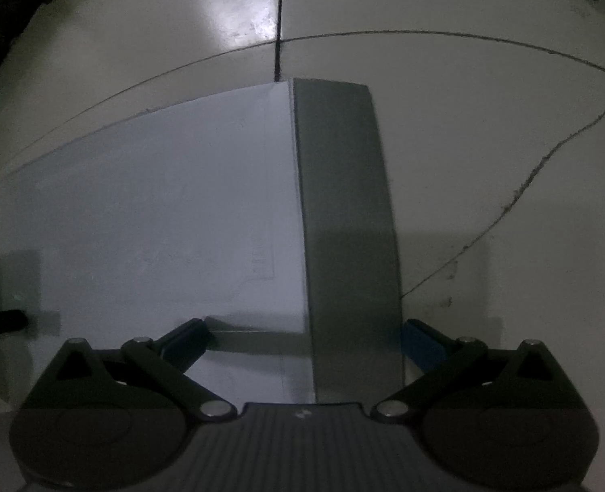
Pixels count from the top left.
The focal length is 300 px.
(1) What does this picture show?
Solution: A dark two-fingered gripper is held over a flat, pale panel with a grey strip along one side, on a light tiled floor.
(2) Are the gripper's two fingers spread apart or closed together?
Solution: Spread apart
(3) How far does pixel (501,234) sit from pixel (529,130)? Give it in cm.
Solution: 10 centimeters
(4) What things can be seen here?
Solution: A gripper, a pale panel with a grey strip, and a tiled floor
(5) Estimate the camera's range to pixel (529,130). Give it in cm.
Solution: 19 centimeters
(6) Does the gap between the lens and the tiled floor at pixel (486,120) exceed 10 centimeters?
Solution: yes
